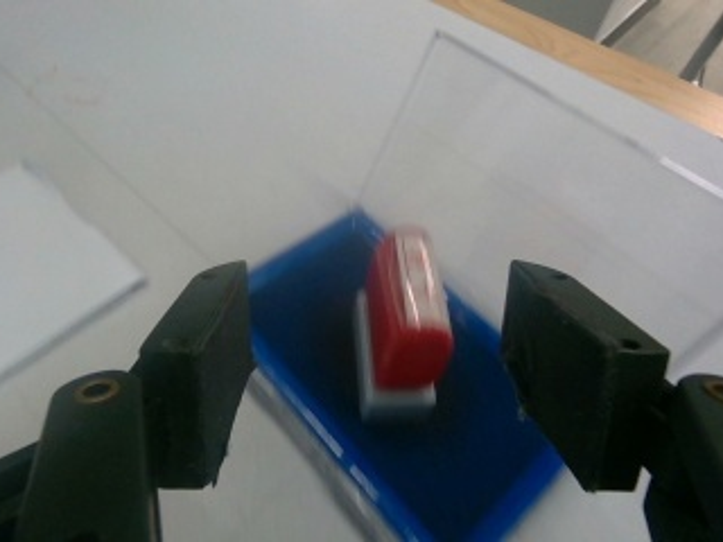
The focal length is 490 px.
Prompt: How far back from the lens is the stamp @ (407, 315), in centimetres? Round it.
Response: 15

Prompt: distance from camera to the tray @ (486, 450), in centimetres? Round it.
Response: 17

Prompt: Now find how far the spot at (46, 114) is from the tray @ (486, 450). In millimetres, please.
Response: 292

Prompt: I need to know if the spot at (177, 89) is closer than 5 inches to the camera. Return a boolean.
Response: false

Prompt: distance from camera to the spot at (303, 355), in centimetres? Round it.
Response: 18

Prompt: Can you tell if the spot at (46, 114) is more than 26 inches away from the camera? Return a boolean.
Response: false

